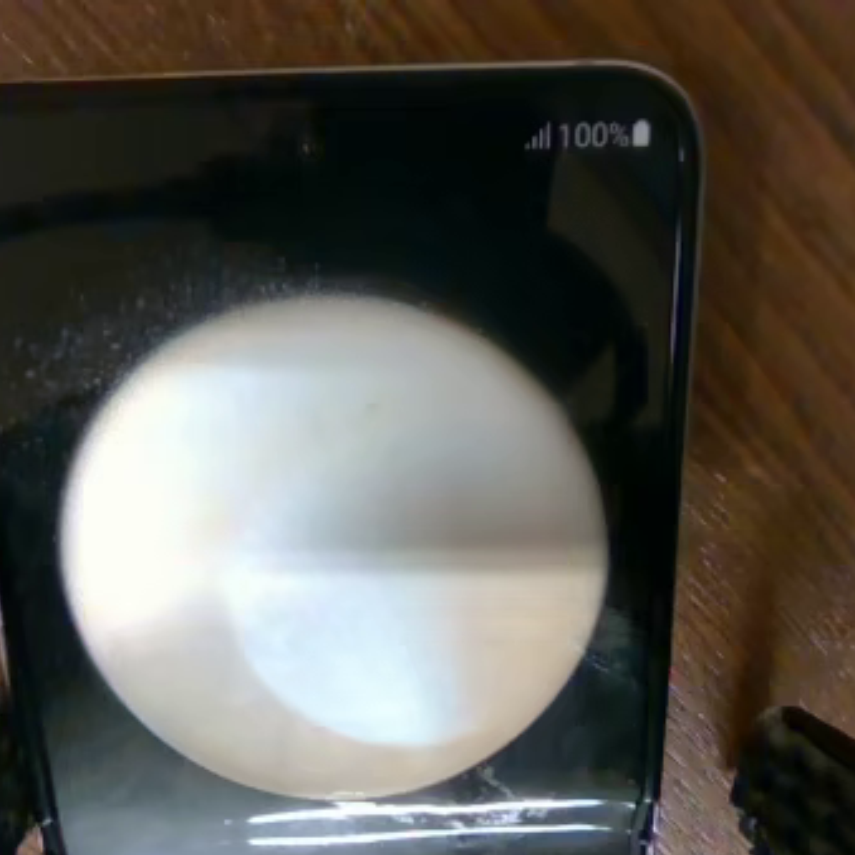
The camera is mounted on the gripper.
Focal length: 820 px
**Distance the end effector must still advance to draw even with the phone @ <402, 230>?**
roughly 0.8 centimeters

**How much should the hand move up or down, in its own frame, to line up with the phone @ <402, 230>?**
up 5.7 centimeters

